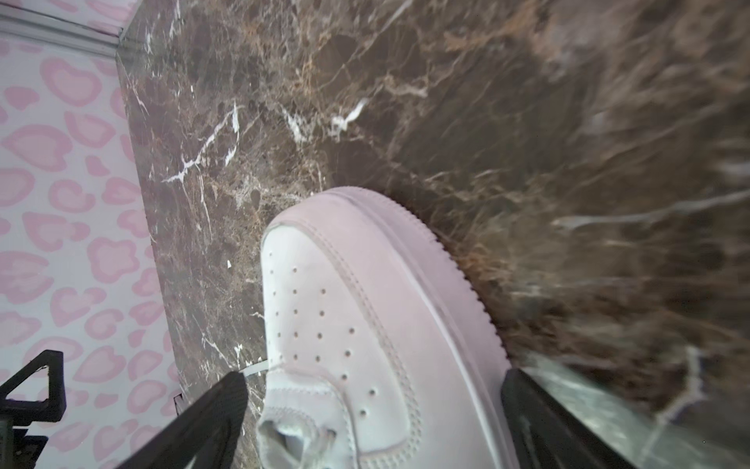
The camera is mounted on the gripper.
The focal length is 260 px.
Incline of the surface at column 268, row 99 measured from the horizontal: 0°
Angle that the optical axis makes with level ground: 49°
